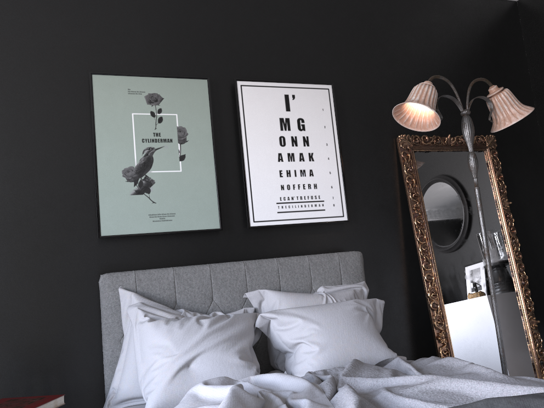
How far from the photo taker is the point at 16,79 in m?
3.04

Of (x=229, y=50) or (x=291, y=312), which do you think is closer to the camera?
(x=291, y=312)

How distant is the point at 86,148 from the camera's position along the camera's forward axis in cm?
311

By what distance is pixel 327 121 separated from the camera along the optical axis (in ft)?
12.1

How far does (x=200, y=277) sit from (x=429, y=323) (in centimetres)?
187

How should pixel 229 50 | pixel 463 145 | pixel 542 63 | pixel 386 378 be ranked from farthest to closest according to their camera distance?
pixel 542 63, pixel 463 145, pixel 229 50, pixel 386 378

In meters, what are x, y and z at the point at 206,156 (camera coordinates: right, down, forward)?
(-0.45, -0.33, 3.32)

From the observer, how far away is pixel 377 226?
3.74 metres

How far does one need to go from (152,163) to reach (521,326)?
309 centimetres

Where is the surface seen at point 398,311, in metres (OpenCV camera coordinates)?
(0.96, 0.82, 3.68)

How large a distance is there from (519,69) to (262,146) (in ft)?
8.90

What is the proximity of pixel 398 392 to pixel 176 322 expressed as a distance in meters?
1.24

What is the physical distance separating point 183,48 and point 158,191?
106cm

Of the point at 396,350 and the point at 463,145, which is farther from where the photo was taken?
the point at 463,145

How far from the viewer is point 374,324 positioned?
287 centimetres

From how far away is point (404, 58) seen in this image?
409 cm

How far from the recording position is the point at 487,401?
1494 millimetres

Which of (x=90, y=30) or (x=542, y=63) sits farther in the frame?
(x=542, y=63)

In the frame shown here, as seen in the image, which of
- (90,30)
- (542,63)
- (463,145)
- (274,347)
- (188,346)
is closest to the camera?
(188,346)

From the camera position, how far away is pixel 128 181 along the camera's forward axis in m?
3.12

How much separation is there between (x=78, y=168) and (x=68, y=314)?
35.5 inches

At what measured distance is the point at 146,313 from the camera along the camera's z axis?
2668 millimetres

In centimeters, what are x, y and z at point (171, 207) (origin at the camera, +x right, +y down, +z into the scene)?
(-66, 2, 318)
